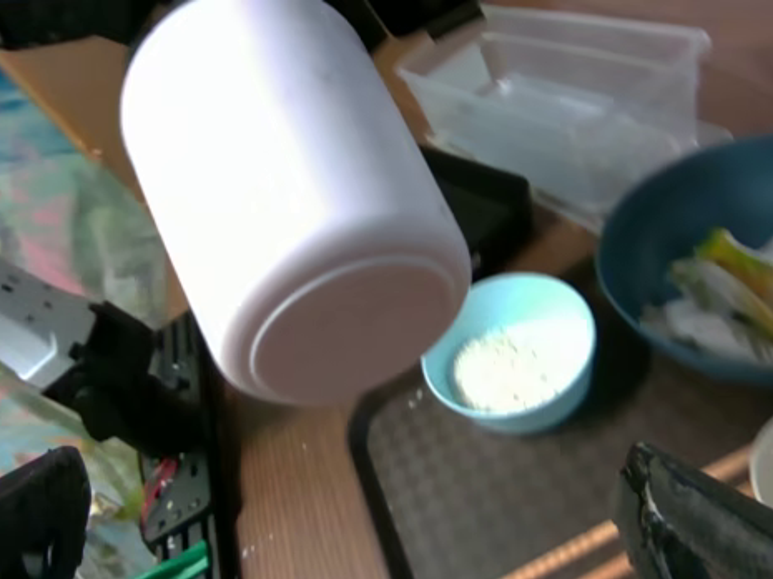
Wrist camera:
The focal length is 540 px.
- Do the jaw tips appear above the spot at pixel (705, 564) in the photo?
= yes
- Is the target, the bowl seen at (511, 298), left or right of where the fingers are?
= right
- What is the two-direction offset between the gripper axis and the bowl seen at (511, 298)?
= right 0.125 m, down 0.098 m
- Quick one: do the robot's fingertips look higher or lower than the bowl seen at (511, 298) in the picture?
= lower
